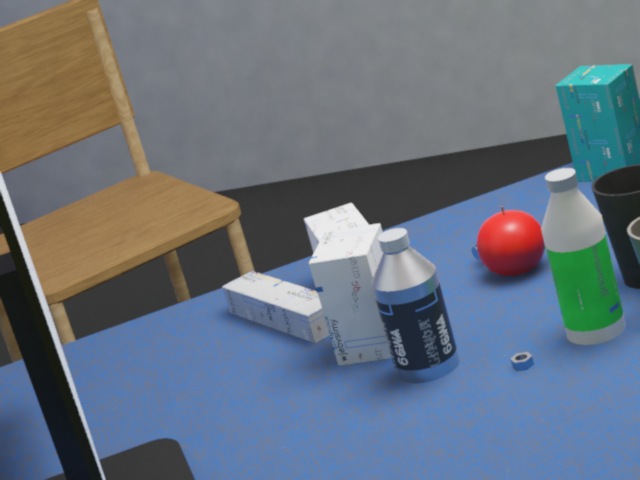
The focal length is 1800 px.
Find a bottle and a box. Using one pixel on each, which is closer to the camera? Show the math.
Bottle: pixel (580, 263), depth ≈ 178.2 cm
Box: pixel (277, 305), depth ≈ 202.9 cm
Compare the depths: 178.2 < 202.9
Answer: bottle
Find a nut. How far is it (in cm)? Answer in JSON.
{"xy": [522, 361], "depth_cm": 179.9}
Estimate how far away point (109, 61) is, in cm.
363.2
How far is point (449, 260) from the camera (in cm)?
210.9
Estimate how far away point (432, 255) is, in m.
2.136
